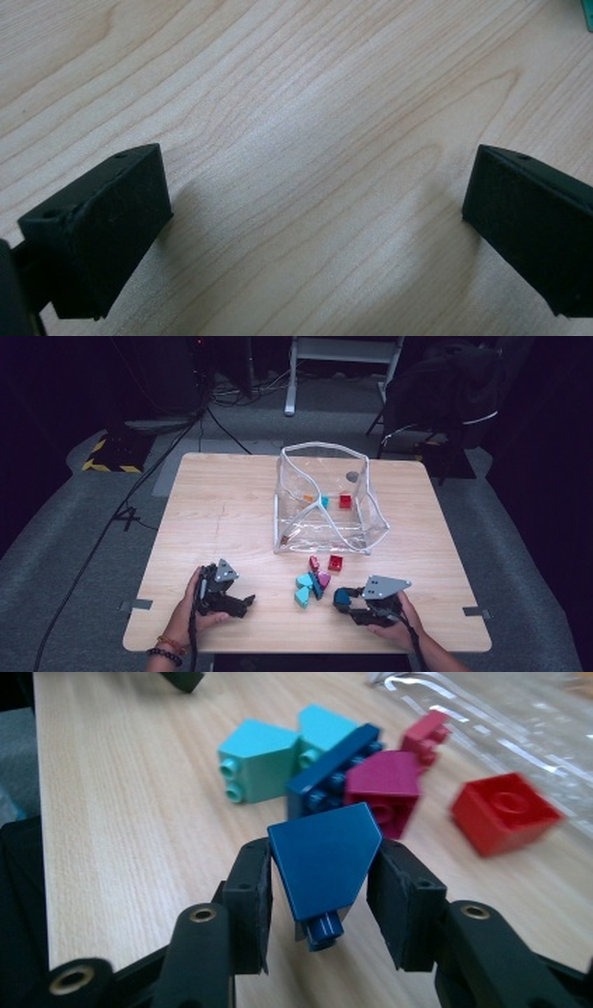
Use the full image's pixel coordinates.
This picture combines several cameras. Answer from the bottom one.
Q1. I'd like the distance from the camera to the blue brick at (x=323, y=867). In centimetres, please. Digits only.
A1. 8.4

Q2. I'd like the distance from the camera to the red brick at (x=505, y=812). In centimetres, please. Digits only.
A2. 13.6

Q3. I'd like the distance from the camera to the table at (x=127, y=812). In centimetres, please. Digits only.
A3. 16.0

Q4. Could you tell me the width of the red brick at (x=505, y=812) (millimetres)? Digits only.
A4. 37

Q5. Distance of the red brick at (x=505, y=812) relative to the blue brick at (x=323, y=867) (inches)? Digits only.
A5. 4.0

